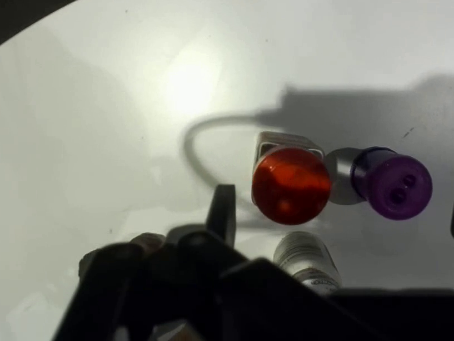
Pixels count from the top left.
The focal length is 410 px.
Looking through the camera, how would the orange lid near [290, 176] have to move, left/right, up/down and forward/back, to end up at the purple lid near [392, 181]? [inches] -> 2.8 right / 0.3 down / 2.2 forward
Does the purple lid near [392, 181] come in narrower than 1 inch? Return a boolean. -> false
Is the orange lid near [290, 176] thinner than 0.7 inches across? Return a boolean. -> false
